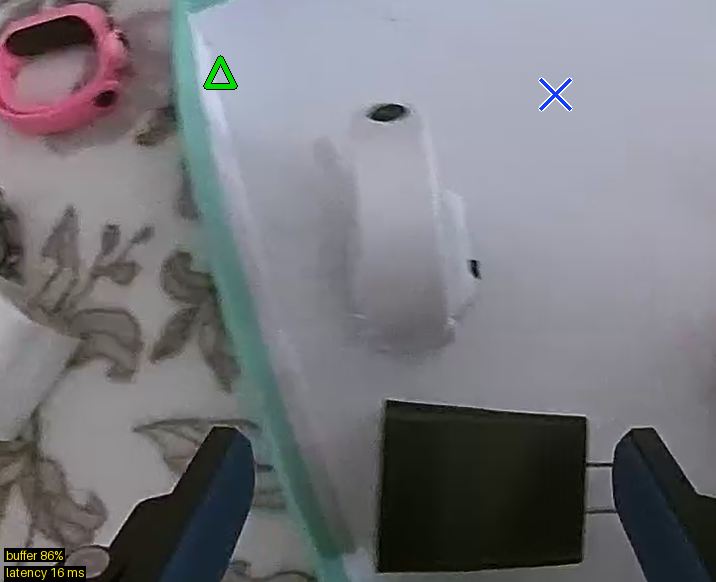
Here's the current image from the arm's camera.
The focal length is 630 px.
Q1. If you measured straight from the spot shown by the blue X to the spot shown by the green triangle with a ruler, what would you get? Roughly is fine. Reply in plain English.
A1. Straight-line distance, the spot shown by the blue X to the spot shown by the green triangle: 115 mm.

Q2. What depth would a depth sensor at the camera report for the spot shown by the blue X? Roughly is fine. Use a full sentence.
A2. From where the picture was taken, the spot shown by the blue X is about 193 mm away.

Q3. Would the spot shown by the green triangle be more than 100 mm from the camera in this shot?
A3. Yes

